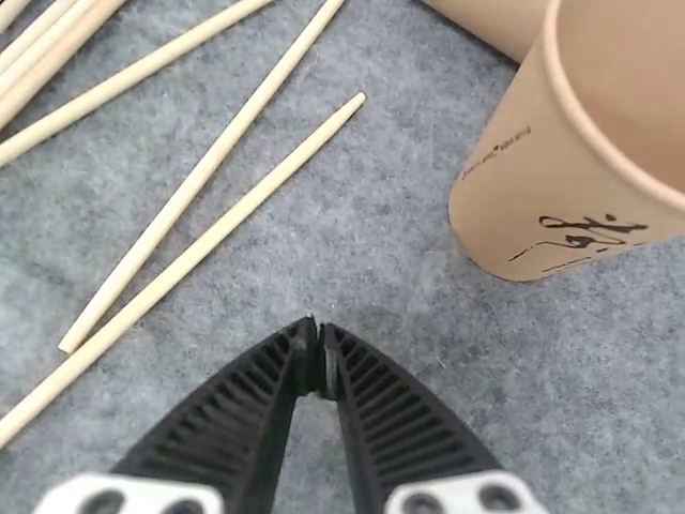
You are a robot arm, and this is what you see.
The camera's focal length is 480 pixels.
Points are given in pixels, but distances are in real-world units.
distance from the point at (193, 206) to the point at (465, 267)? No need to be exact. 0.10 m
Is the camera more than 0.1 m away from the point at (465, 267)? yes
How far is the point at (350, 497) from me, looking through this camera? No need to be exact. 0.15 m
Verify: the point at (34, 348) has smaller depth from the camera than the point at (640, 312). yes
